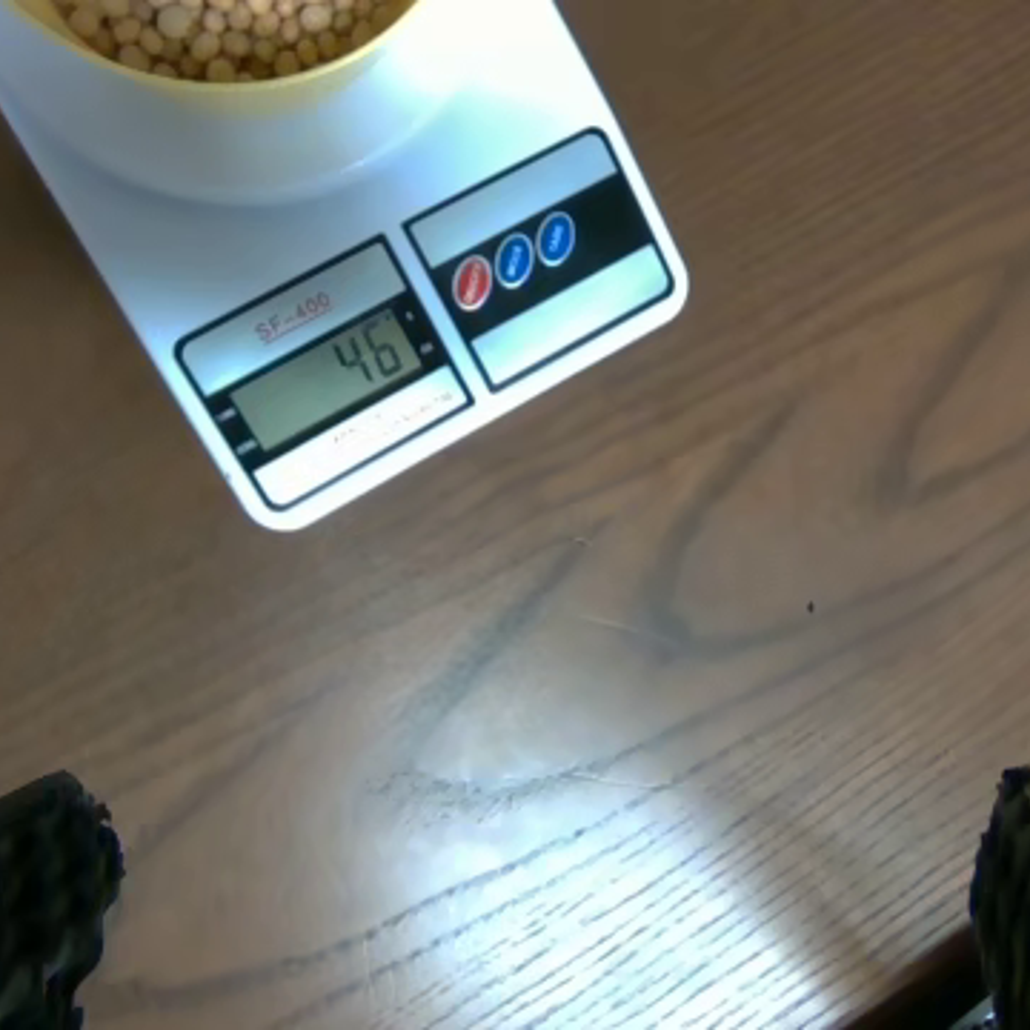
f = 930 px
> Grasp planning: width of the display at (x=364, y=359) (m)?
0.020 m
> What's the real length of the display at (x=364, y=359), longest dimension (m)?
0.052 m
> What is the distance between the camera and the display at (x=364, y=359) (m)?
0.271 m
